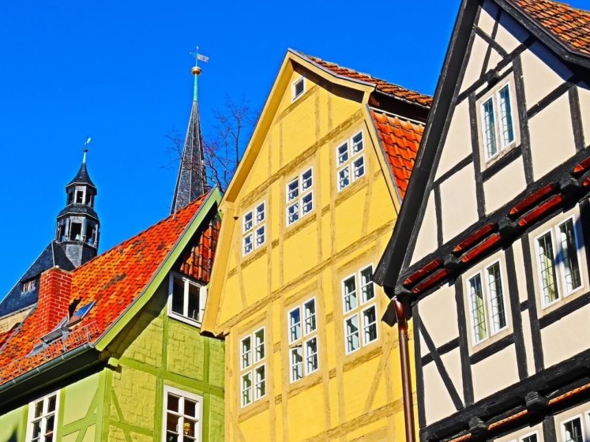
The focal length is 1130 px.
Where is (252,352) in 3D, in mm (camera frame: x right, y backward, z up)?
(-816, -21620, -2513)

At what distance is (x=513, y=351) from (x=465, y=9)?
582 centimetres

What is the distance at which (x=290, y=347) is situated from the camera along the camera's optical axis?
20.5m

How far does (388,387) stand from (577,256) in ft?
14.8

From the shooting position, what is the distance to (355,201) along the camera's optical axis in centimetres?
2015

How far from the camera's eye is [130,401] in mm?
22157

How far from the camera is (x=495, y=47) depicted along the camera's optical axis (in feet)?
56.9

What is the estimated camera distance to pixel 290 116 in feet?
75.3

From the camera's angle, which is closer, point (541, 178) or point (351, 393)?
point (541, 178)

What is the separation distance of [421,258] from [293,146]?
5.70m

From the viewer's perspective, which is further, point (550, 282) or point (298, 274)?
point (298, 274)

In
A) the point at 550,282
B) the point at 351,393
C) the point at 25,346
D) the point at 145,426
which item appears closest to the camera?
the point at 550,282

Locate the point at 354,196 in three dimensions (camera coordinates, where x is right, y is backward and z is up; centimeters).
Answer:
(105, -2021, 44)

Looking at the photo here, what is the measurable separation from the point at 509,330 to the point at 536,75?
3.69 m

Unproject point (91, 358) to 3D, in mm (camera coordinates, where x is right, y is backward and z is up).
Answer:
(-4009, -22168, -2712)

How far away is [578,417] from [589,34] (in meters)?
5.95

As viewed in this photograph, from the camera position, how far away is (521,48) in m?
16.7

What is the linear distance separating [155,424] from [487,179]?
9.20 metres

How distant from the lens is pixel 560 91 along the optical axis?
15632mm

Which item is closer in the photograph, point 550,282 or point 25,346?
point 550,282

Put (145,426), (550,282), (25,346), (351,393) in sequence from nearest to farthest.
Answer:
(550,282) → (351,393) → (145,426) → (25,346)

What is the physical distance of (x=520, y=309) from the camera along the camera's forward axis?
599 inches

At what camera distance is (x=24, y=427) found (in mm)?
23399
